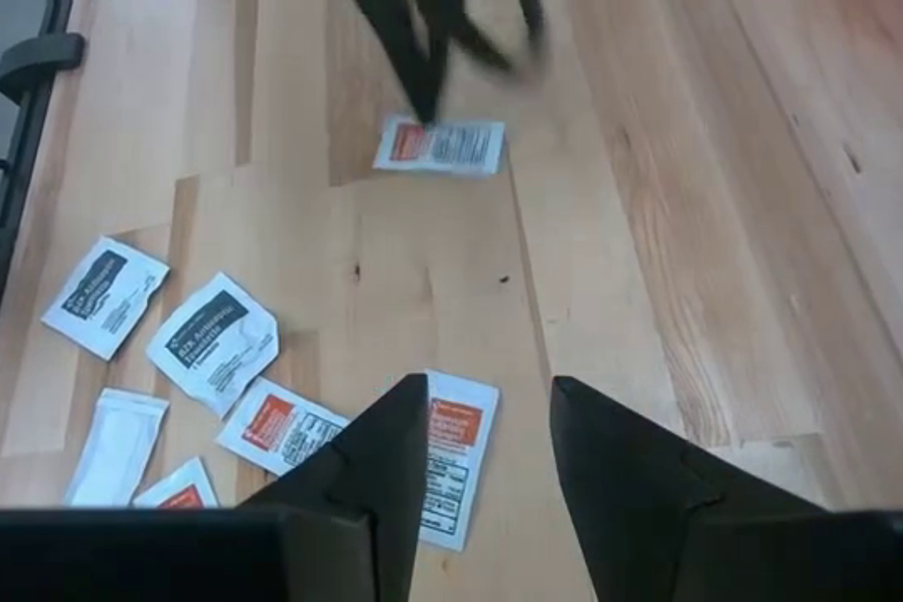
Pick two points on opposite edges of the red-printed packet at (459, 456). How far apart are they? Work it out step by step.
Real size ~ 6.3 cm
Endpoints: (455, 551), (463, 379)
Size in pixels = sqrt((463 - 455)**2 + (551 - 379)**2) = 172 px
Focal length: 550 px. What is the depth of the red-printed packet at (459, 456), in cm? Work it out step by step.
Depth = focal length * real size / size in pixels = 550 * 6.3 / 172 = 20.1 cm
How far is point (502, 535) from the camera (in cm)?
19.4
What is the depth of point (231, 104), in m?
0.305
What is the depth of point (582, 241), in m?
0.232
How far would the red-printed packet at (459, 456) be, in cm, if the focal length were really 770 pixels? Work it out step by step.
Depth = focal length * real size / size in pixels = 770 * 6.3 / 172 = 28.2 cm
